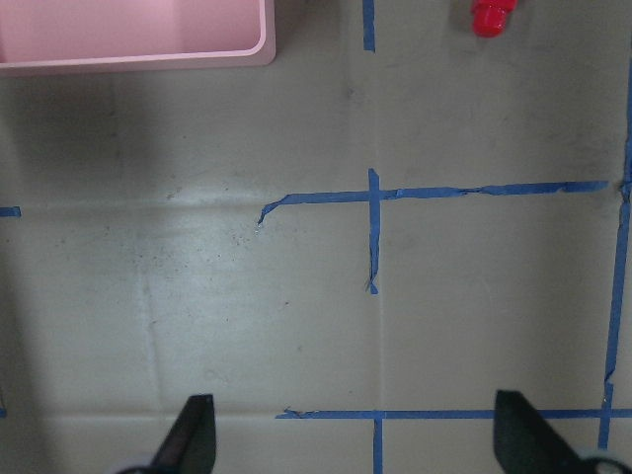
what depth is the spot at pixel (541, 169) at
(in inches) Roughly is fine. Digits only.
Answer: 17
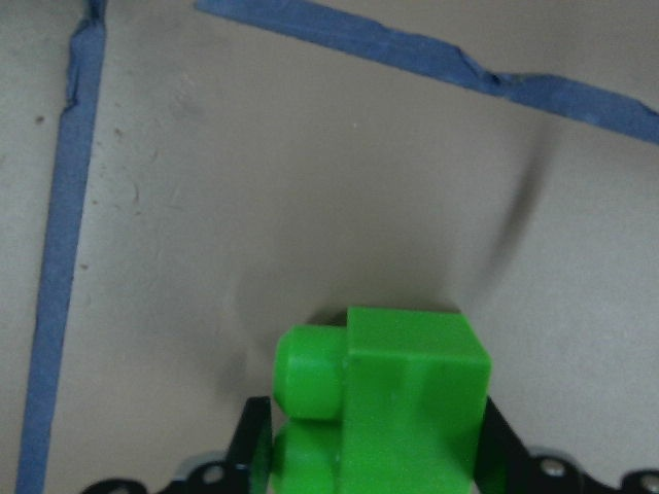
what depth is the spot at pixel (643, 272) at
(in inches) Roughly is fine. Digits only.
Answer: 6
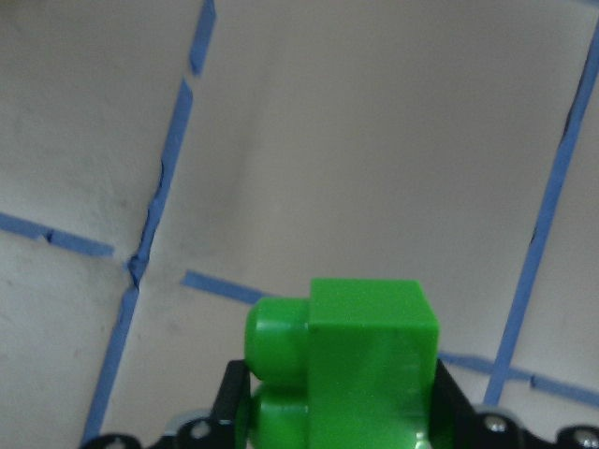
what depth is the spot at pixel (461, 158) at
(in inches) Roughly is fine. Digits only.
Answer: 11
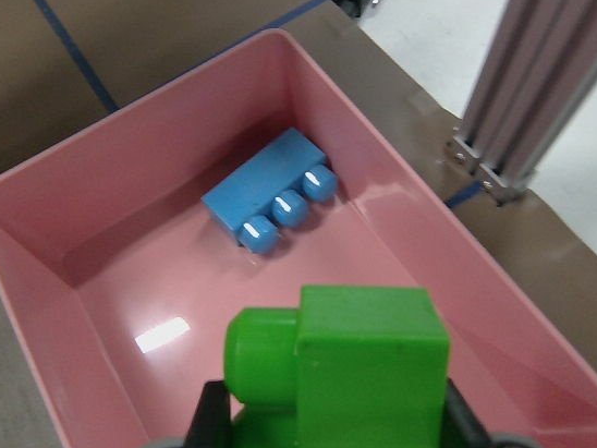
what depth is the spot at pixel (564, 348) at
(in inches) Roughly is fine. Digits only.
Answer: 10
